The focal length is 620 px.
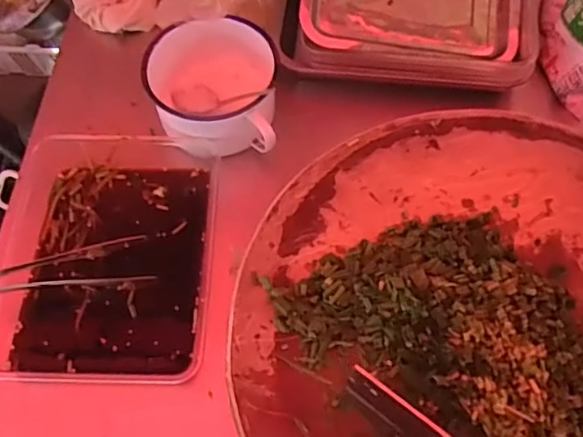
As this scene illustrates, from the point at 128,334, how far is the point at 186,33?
36.7cm

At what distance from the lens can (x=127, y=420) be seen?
578mm

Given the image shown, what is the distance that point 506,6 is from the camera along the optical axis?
73.9cm

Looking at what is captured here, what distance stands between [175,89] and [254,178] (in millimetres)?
151

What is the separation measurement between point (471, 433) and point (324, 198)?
9.66 inches

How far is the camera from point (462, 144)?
626 millimetres

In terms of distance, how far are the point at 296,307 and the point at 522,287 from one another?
19.0 centimetres

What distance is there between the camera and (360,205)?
59.3 cm

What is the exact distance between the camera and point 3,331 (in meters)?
0.596

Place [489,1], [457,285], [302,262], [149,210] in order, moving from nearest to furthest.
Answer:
[457,285] < [302,262] < [149,210] < [489,1]

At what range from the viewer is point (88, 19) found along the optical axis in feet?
2.573

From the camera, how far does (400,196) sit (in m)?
0.597

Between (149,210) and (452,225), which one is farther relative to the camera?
(149,210)

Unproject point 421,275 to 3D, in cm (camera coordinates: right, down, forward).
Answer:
(10.9, 4.8, 51.8)

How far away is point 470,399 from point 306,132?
409 millimetres

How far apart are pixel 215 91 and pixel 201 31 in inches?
3.05

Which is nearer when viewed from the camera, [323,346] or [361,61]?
[323,346]

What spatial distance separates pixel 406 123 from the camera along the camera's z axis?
63.9cm

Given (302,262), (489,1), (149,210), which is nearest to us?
(302,262)

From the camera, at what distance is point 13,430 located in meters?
0.566

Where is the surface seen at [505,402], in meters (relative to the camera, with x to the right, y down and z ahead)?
(0.163, 0.140, 0.469)

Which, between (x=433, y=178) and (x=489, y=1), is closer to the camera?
(x=433, y=178)

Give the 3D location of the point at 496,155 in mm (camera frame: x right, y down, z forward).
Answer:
(206, -63, 619)
